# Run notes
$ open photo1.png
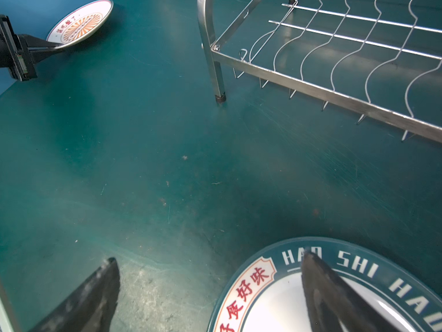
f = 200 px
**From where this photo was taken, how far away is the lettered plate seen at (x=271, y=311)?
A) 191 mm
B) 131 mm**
A

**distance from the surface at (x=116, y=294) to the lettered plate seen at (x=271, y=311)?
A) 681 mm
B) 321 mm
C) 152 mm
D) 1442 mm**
C

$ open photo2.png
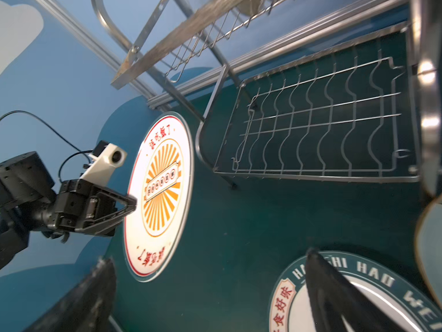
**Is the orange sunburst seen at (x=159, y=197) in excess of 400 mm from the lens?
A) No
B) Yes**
A

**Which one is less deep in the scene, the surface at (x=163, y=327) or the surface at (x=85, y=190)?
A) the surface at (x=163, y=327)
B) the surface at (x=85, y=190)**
B

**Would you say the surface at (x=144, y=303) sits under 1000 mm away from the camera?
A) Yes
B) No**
A

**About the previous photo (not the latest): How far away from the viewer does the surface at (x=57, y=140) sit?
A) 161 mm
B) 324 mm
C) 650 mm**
B

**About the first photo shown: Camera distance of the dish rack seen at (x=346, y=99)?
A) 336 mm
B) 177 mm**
B

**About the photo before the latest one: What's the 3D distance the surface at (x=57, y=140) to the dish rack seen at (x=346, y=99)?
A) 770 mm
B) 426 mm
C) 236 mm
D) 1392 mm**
B

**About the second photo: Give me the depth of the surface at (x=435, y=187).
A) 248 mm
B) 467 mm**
A

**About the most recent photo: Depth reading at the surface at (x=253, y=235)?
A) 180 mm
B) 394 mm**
B

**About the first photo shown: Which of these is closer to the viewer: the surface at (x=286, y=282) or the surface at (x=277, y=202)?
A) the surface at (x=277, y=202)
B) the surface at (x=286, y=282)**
B

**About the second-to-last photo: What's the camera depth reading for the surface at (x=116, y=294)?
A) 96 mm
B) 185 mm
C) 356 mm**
A

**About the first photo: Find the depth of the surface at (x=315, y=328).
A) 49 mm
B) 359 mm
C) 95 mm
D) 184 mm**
C

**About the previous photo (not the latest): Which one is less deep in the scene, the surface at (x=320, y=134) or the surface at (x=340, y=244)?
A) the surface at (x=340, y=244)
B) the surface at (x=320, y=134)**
A

